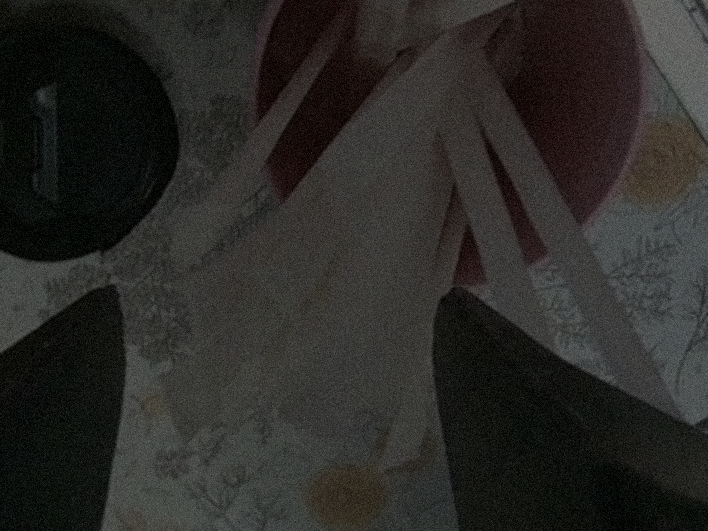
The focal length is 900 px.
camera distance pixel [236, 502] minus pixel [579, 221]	207 mm
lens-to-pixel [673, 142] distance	397 mm
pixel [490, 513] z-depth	111 mm
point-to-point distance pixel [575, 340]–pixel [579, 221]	193 mm
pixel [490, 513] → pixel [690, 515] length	54 mm
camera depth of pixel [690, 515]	59 mm
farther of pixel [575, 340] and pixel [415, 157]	pixel [575, 340]
